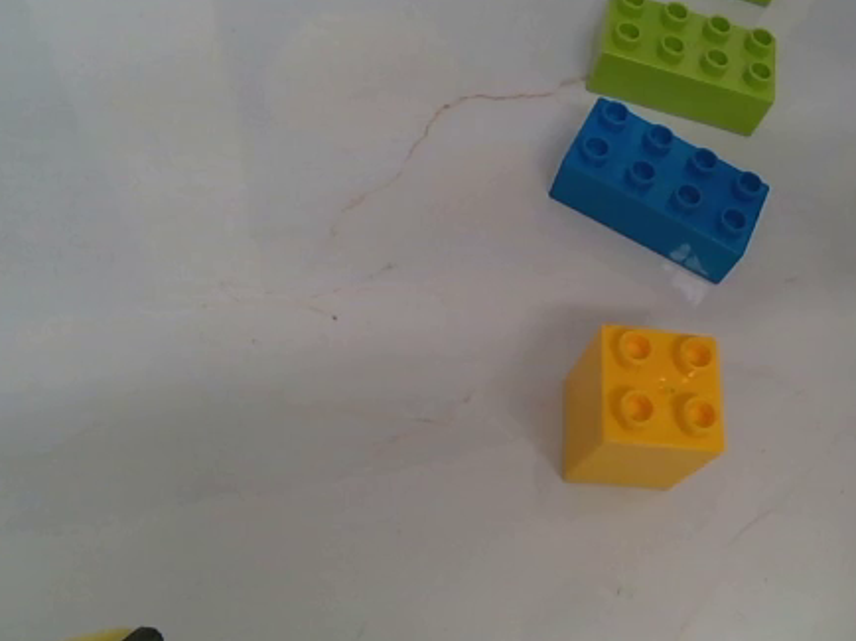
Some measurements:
(1) Suppose the picture is shown in a mirror. Does the loose orange four-stud brick near 643,407 then appear on the right?
Solution: No
(2) A scan reads the image's pixels row by row starting from the bottom. Which does it reach first, the lime green brick near 685,60 or the blue brick near 663,188?
Solution: The blue brick
